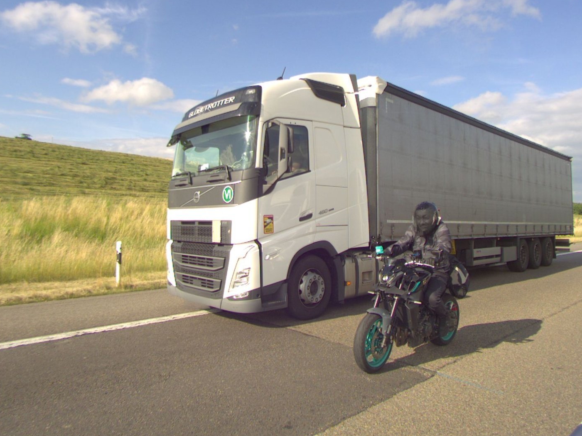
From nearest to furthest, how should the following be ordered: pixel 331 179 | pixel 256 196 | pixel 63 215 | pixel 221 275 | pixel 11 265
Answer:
1. pixel 256 196
2. pixel 221 275
3. pixel 331 179
4. pixel 11 265
5. pixel 63 215

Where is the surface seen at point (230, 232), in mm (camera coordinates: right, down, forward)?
(-856, 192, 5778)

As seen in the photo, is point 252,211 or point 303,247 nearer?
point 252,211

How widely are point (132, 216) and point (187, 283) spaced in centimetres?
1692

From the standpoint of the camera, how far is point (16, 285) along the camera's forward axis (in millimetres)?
9375

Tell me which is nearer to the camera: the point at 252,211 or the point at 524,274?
the point at 252,211

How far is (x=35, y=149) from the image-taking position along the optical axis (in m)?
51.9

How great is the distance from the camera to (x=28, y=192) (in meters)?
27.2

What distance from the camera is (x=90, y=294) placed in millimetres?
8191

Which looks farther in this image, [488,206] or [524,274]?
[524,274]

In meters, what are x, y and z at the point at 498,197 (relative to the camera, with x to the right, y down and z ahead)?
(5.46, -0.53, 11.33)

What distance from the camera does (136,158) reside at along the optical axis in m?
67.5

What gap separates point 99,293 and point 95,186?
95.1ft

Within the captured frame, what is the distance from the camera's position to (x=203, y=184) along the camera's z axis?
20.6 ft

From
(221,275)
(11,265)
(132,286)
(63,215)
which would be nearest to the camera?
(221,275)

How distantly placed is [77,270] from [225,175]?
24.5ft

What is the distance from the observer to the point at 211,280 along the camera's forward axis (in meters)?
6.19

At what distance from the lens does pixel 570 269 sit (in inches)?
532

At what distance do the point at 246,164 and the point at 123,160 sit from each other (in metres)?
58.1

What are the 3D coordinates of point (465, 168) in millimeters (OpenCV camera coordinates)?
(4052, -1122, 9938)

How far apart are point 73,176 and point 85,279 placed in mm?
31026

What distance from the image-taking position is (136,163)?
59079 mm

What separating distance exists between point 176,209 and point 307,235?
7.69 feet
